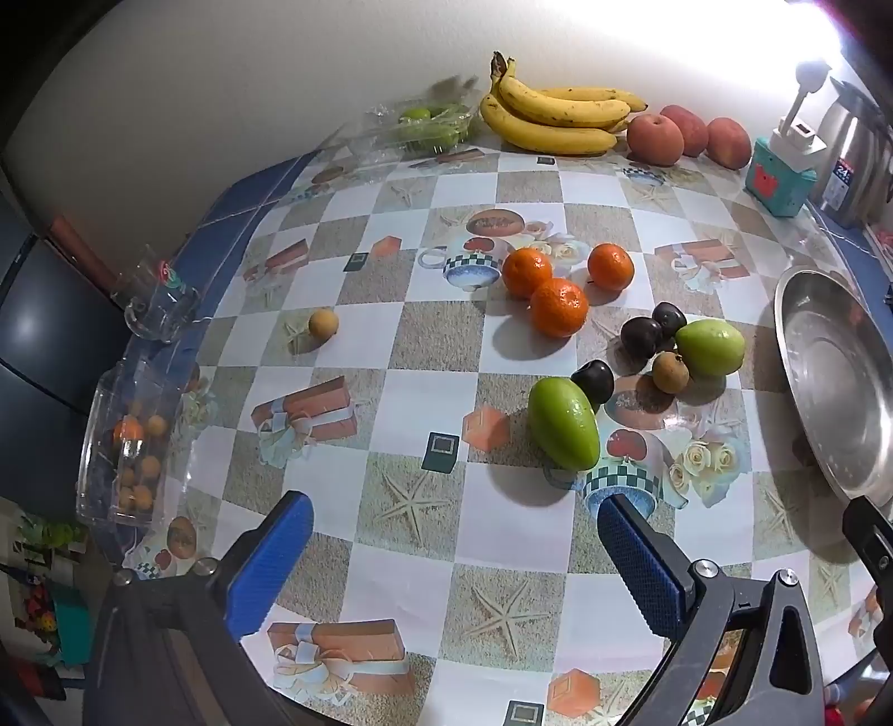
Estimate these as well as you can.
Of the small tan fruit @ (668, 369) and the green mango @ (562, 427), which object has the smaller physical size? -> small tan fruit
Toward which side of the frame must the small yellow fruit @ (323, 321) be moved to get to the green mango? Say left or right. -> right
Keeping the small yellow fruit @ (323, 321) where it is, which way must the small tan fruit @ (668, 369) be moved to reach it, right or left? -> left
Compared with the small yellow fruit @ (323, 321), is the green mango farther from the camera or closer to it? -> closer
